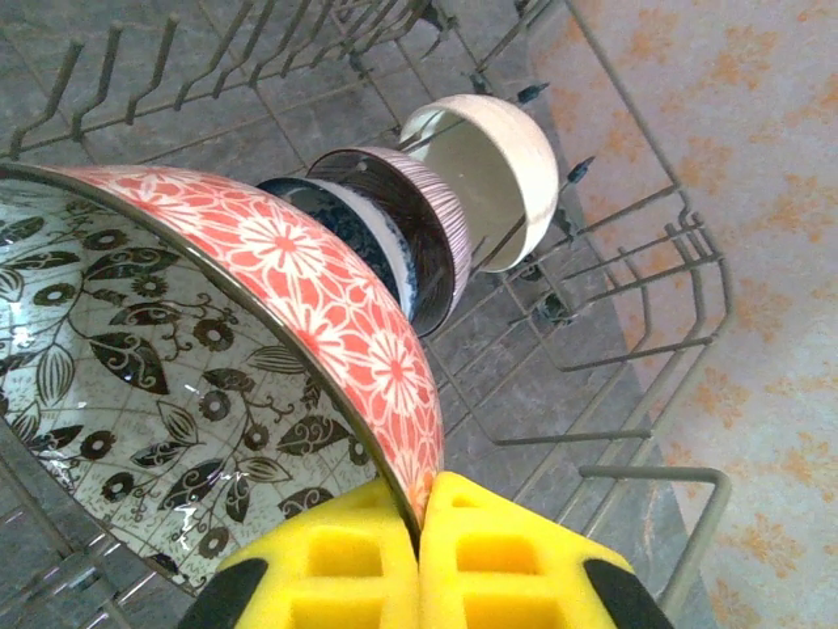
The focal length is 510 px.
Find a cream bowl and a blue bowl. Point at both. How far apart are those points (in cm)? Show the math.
Cream bowl: at (491, 178), depth ≈ 31.1 cm
Blue bowl: at (347, 216), depth ≈ 23.4 cm
Difference in the image plane ≈ 8.5 cm
Depth difference = 31.1 - 23.4 = 7.7 cm
Distance = √(difference in the image plane² + depth difference²) = √(8.5² + 7.7²) = 11.5 cm
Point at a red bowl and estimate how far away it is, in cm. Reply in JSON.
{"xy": [301, 288], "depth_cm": 7.3}
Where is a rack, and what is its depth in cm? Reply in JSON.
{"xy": [651, 475], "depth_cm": 21.9}
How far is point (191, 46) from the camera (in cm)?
35.5
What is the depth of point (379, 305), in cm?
8.9
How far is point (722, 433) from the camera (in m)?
0.499
